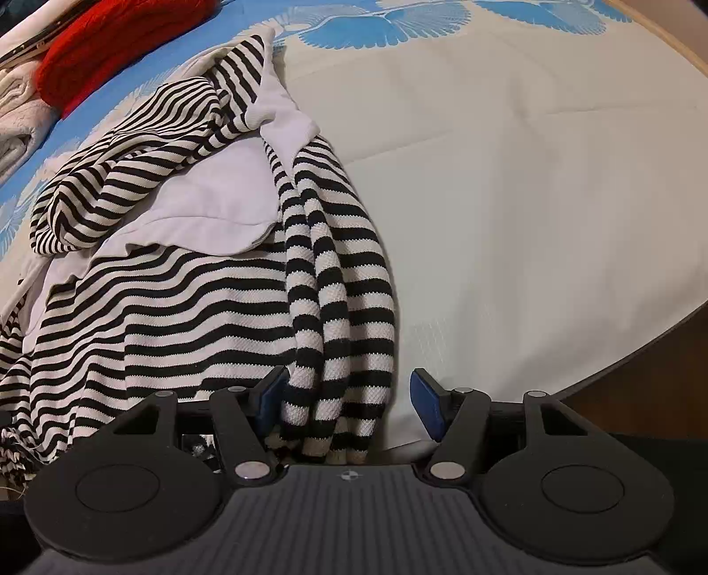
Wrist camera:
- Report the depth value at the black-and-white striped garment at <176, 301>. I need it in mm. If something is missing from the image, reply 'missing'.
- about 209 mm
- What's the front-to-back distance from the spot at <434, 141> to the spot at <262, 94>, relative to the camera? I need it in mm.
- about 48 mm
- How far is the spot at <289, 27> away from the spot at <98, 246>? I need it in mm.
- about 451 mm
